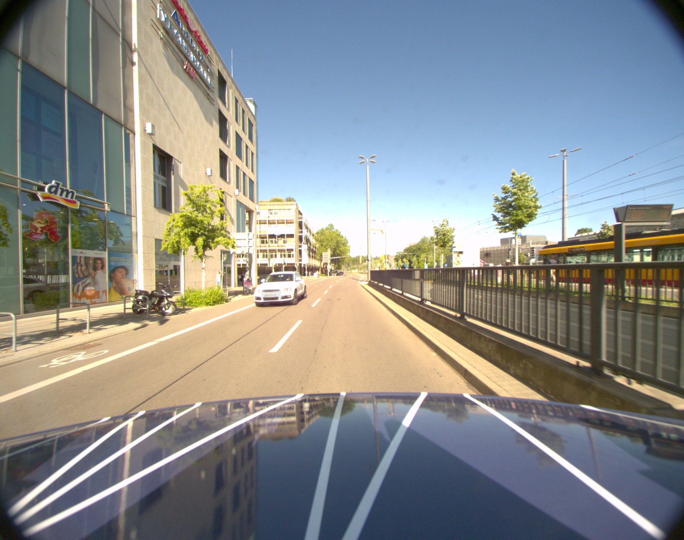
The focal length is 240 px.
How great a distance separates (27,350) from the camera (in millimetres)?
5751

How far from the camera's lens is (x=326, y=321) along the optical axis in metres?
7.95

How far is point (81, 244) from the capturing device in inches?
487

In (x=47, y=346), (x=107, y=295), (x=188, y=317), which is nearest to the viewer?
(x=47, y=346)

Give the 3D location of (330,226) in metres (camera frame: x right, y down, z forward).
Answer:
(-4.28, -15.12, 79.25)

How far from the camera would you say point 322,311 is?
985 centimetres

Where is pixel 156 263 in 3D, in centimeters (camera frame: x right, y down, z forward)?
(-1099, -54, 1413)

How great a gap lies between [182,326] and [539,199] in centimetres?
1748

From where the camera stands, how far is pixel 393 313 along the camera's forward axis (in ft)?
27.6

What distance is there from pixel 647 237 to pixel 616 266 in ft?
28.9

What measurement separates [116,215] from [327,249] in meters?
61.3

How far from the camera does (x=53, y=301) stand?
11983 mm

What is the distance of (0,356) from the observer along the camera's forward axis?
536cm

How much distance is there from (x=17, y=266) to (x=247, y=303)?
8230mm

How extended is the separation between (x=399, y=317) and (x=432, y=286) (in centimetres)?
177

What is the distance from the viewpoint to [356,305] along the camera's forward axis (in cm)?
1140

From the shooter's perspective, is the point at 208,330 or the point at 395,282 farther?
the point at 395,282

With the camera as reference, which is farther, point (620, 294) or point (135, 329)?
point (135, 329)

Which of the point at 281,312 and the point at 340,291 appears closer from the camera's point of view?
the point at 281,312

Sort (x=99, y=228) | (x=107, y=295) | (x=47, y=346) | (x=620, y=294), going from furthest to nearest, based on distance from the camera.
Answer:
(x=99, y=228) > (x=107, y=295) > (x=47, y=346) > (x=620, y=294)

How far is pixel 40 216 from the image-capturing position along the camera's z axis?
41.4 ft

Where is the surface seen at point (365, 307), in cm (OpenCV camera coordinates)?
(100, 156, 1070)

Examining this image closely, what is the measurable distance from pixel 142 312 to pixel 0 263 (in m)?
4.42
